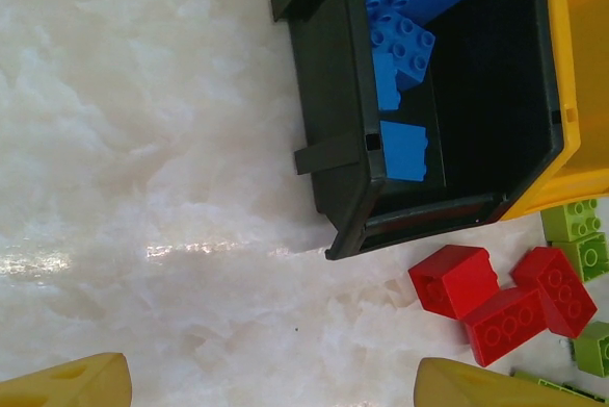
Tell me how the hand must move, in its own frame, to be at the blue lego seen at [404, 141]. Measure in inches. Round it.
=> 3 inches right; 1 inch up; 6 inches forward
